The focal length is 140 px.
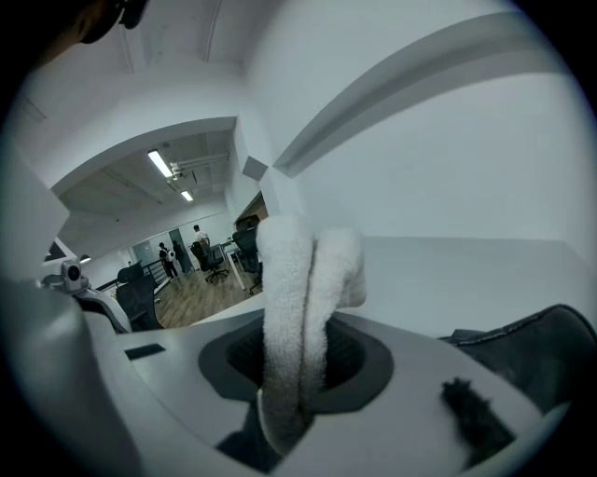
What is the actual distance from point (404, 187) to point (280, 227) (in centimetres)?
70.5

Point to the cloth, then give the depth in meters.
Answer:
[297,306], 0.074 meters

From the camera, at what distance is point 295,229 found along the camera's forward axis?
0.315ft

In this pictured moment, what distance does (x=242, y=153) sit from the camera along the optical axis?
1.202m

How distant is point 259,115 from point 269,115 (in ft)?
0.734

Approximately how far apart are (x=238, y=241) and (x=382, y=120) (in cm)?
184.8

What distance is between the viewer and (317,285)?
8.4cm

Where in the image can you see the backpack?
(536, 350)

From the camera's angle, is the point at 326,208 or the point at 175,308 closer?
the point at 326,208

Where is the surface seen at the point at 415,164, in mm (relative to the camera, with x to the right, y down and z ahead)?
(494, -322, 463)

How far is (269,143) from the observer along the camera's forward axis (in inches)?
43.15

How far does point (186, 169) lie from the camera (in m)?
2.620

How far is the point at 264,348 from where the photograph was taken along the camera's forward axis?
7.4cm

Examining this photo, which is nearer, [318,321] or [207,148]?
[318,321]

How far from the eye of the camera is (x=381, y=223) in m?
0.706

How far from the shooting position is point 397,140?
478mm

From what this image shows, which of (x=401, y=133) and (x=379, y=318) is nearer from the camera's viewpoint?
(x=379, y=318)

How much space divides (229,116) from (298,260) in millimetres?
1717

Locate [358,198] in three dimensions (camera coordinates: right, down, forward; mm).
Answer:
(345, -240, 780)
